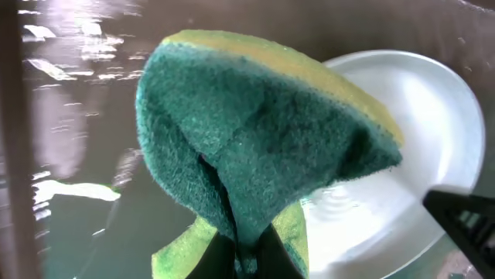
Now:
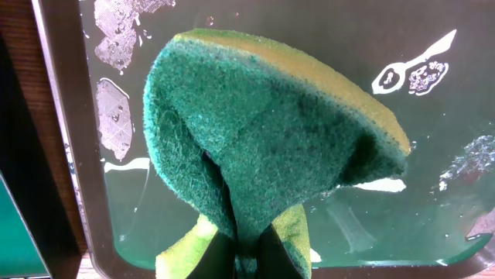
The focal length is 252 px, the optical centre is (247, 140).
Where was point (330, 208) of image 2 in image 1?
hidden
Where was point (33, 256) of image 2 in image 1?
out of view
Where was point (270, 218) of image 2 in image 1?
moved
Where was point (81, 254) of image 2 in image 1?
out of view
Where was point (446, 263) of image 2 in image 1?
out of view
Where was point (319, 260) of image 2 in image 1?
out of view
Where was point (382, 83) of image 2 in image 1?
hidden
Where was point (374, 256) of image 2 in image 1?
out of view
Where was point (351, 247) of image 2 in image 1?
out of view
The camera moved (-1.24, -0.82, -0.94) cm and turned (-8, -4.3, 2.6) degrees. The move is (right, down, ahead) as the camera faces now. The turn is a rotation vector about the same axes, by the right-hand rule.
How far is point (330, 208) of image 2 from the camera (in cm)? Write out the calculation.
Match in image 1: hidden, so can't triangulate
Depth ≈ 21.7 cm
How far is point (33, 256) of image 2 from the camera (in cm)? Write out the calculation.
Match in image 1: out of view, so can't triangulate
Depth ≈ 20.0 cm
